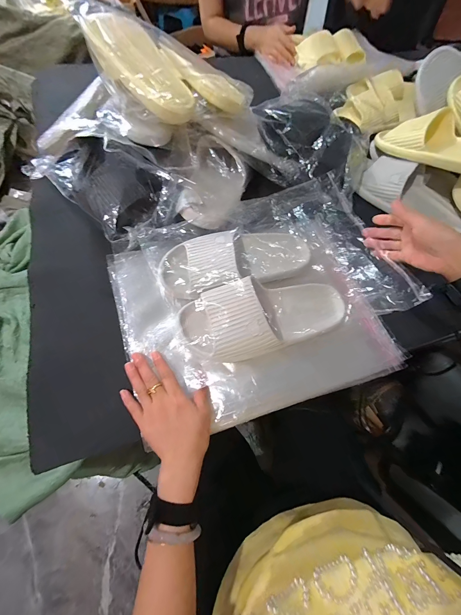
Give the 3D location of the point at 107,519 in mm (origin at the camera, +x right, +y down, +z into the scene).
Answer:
(-432, 747, 904)

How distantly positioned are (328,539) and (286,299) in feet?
1.059

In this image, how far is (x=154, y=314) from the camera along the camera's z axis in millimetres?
408

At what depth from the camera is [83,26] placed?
0.404 metres

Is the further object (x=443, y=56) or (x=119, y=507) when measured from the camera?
(x=119, y=507)

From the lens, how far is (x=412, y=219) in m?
0.359

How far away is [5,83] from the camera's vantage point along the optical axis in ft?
2.605

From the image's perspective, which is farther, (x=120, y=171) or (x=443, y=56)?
(x=443, y=56)

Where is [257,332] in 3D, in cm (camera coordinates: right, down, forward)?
(3.7, 3.4, 34.8)

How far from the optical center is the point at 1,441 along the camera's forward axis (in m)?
0.538

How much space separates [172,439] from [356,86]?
0.992 meters

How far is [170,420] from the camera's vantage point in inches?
12.68

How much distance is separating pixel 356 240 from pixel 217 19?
0.929 metres

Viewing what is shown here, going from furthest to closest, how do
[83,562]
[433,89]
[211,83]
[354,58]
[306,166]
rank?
[83,562]
[354,58]
[433,89]
[306,166]
[211,83]

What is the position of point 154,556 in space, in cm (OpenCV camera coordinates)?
(-8.6, 28.2, 29.1)

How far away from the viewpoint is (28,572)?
0.848m

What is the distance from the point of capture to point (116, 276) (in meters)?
0.401

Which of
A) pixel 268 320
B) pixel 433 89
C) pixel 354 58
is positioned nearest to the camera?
pixel 268 320

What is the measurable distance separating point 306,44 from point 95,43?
67.7cm

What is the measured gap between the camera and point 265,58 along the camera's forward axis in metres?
0.794

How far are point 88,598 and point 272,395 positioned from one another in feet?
3.655

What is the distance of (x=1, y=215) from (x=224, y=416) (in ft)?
3.188

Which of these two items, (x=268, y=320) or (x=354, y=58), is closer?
(x=268, y=320)
